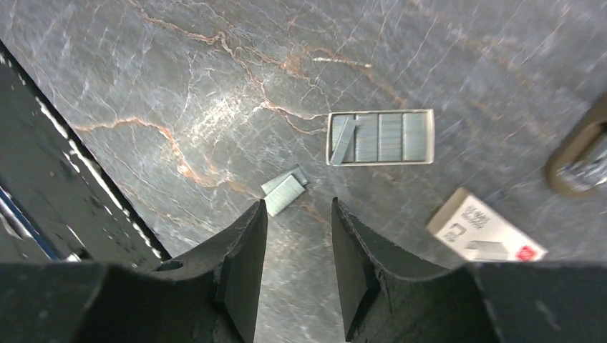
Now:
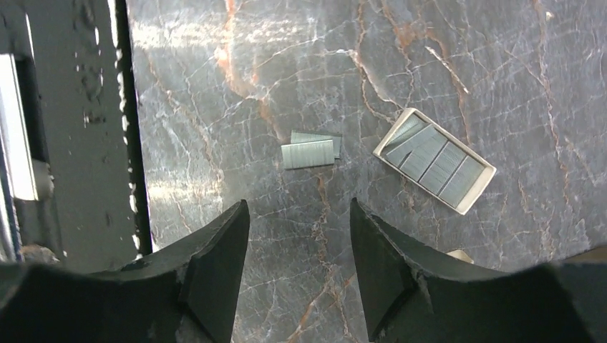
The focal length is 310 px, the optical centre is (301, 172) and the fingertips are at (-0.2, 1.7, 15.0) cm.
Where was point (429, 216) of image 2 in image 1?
[412, 177]
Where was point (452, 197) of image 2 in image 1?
[416, 153]
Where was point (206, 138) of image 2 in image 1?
[210, 229]
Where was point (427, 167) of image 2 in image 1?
[377, 145]
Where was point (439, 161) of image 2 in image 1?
[383, 134]
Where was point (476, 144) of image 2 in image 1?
[408, 98]
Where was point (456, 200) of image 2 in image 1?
[421, 153]
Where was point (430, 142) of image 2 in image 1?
[365, 125]
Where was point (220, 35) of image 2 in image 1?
[174, 157]
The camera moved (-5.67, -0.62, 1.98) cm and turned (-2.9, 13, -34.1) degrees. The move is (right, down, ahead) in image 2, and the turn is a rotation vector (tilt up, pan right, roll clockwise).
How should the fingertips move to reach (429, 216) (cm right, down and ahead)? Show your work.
Match in image 1: (412, 177)
Lens distortion: small
Corrected for the turn = (412, 177) rotated by (2.9, -13, 34.1) degrees = (325, 201)
Parallax in x = 325 - 429 = -104 px
Pixels from centre = 325 - 301 = 24 px
Depth = (focal length * move right - pixels from centre * move ahead) / parallax = (310 * (-5.67) - 24 * 1.98) / (-104) = (-1757.7 - 47.52) / (-104) = -1805.22 / (-104) = 17.4 cm
Right of the camera = (x - centre x) * depth / focal length = (429 - 301) * 17.4 / 310 = 7.2 cm
Down from the camera = (y - centre y) * depth / focal length = (216 - 172) * 17.4 / 310 = 2.5 cm
Offset = (right, down, depth) - fingertips = (7.2, 2.5, 17.4) - (-0.2, 1.7, 15.0) = (7.4, 0.8, 2.4) cm
Between the fingers? no
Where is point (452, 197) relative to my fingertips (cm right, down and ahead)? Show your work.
Match in image 1: (416, 153)
Lens distortion: small
Corrected for the turn = (416, 153) rotated by (2.9, -13, 34.1) degrees = (341, 184)
Parallax in x = 341 - 452 = -111 px
Pixels from centre = 341 - 301 = 40 px
Depth = (focal length * move right - pixels from centre * move ahead) / parallax = (310 * (-5.67) - 40 * 1.98) / (-111) = (-1757.7 - 79.2) / (-111) = -1836.9 / (-111) = 16.5 cm
Right of the camera = (x - centre x) * depth / focal length = (452 - 301) * 16.5 / 310 = 8.0 cm
Down from the camera = (y - centre y) * depth / focal length = (197 - 172) * 16.5 / 310 = 1.3 cm
Offset = (right, down, depth) - fingertips = (8.0, 1.3, 16.5) - (-0.2, 1.7, 15.0) = (8.2, -0.4, 1.5) cm
Between the fingers? no
